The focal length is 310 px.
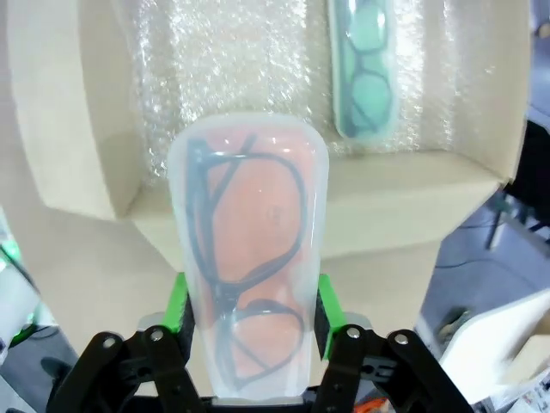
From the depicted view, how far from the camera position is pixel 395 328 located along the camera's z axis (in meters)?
0.48

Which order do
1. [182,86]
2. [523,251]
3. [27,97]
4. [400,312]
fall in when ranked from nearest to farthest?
[27,97] < [182,86] < [400,312] < [523,251]

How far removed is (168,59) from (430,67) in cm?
26.8

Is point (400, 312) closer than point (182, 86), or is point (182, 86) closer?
point (182, 86)

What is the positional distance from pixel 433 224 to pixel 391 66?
17.4 cm

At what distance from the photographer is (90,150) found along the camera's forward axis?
18.6 cm

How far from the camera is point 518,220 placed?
153.3 cm

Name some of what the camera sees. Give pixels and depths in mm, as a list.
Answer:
- pink-white case [248,249]: 115 mm

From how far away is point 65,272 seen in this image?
1.149 feet

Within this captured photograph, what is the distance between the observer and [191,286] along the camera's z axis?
12.3 centimetres

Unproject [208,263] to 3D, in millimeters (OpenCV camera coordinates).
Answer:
(-26, 20, 117)

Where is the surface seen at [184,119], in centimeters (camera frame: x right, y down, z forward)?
(-8.6, -8.9, 27.7)

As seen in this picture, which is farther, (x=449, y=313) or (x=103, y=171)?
(x=449, y=313)

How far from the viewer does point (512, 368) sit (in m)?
0.71

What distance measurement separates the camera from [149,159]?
0.909 ft

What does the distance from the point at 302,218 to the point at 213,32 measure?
0.22 meters

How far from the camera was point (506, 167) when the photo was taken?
0.815 ft

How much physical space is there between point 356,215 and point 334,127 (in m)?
0.10
